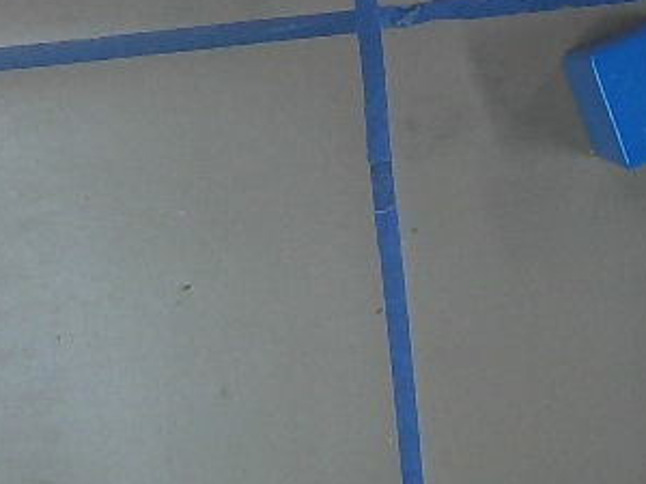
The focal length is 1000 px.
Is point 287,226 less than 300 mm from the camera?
no

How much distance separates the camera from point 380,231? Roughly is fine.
Depth: 452 mm.

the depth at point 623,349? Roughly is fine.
It's roughly 460 mm from the lens.

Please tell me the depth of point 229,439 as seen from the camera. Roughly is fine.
Depth: 470 mm.

